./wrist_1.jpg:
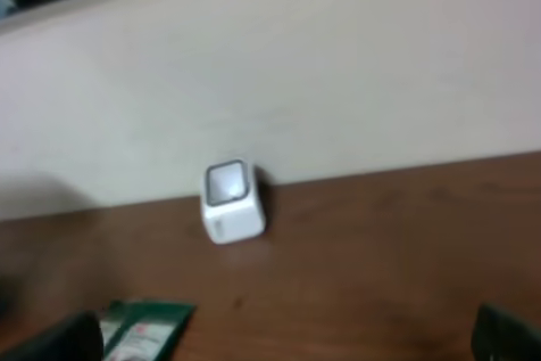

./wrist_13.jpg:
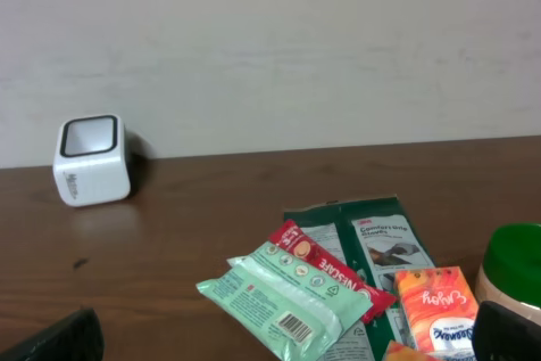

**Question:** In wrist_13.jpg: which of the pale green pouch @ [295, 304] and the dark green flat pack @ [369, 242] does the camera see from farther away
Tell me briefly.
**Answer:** The dark green flat pack lies farther out.

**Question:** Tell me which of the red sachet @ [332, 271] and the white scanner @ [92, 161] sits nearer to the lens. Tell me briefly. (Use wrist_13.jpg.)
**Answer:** The closer one is the red sachet.

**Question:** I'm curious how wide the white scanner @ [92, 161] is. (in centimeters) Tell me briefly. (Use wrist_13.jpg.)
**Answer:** About 9.1 cm, judging by the image.

